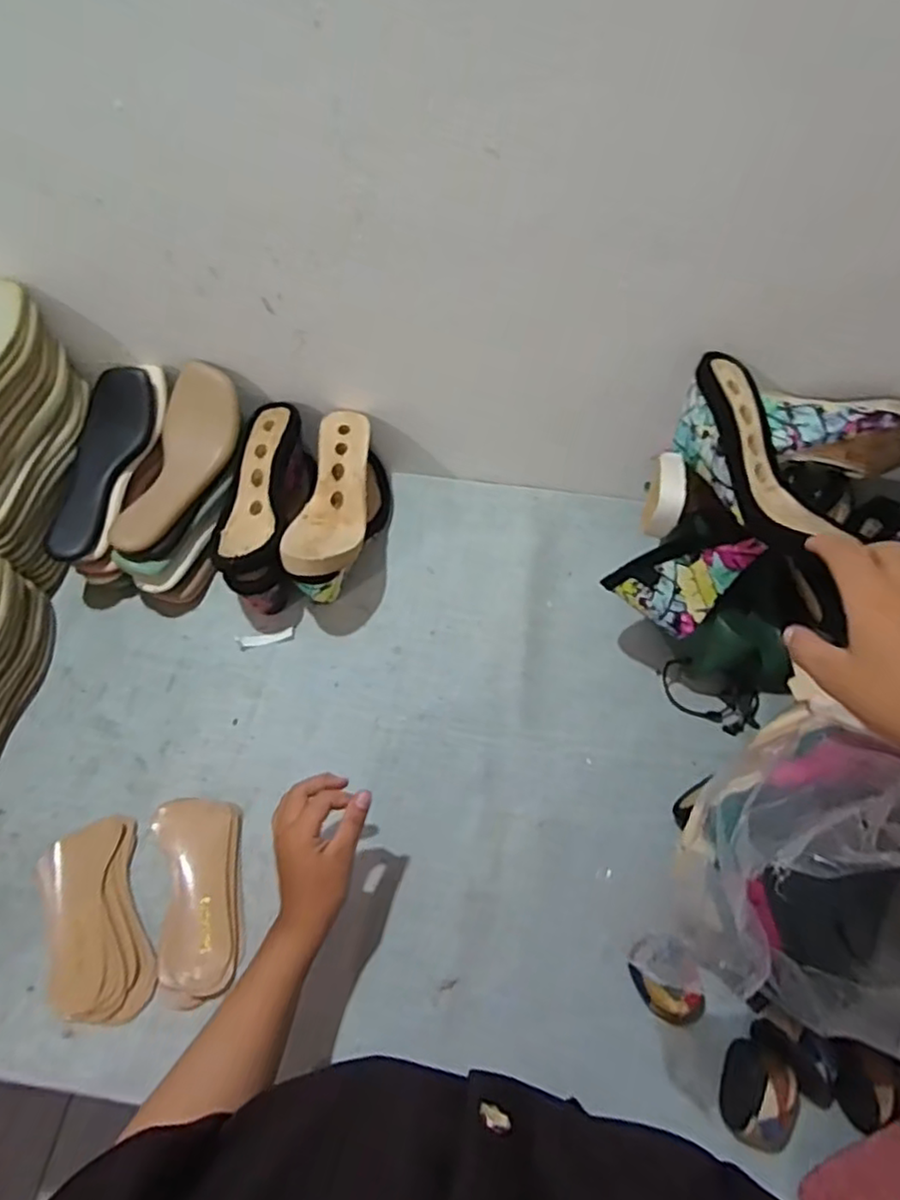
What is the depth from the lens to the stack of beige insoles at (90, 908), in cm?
60.8
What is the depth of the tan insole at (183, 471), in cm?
75.2
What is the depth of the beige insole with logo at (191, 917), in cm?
61.4
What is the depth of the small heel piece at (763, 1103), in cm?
52.9
